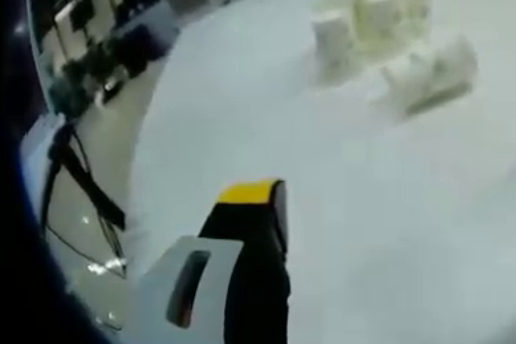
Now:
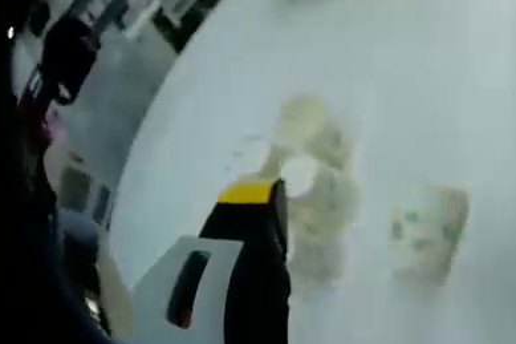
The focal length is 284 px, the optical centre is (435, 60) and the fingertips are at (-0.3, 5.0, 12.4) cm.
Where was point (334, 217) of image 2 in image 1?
[379, 45]
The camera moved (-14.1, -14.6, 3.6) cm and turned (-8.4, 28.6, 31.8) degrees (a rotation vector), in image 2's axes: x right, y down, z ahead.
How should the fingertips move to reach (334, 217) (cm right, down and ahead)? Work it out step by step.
Same point in image 1: (379, 45)
Lens distortion: too large to triangulate
Estimated depth ≈ 25.8 cm
Right of the camera ≈ -10.9 cm
Down from the camera ≈ 16.9 cm
From the fingertips = (right, down, depth) - fingertips = (-10.9, 16.9, 25.8) - (-0.3, 5.0, 12.4) = (-10.6, 11.9, 13.4) cm
If I closed now, would that point be between the fingertips? no
